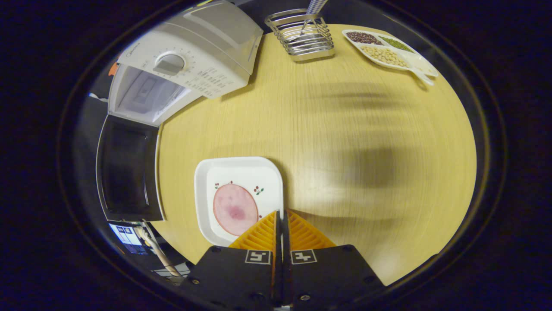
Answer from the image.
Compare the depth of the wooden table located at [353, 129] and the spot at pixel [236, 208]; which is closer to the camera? The wooden table located at [353, 129].
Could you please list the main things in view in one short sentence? A white microwave with its door open, a metal wire basket, a divided dish of beans or grains, a white tray with a pink item, and a gripper are in view on or around a wooden table.
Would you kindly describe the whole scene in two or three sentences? A light wooden table is seen through a wide, round lens, with a white microwave standing open on the left. A metal wire basket and a white divided dish holding beans or grains sit at the far side of the table. Nearer the camera, a white tray holding a flat pink item lies beside a black gripper with orange fingertips.
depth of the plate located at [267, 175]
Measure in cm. 16.2 cm.
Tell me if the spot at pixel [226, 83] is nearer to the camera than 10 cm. No.
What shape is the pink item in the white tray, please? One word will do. Oval
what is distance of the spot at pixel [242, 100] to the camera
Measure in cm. 20.0 cm.
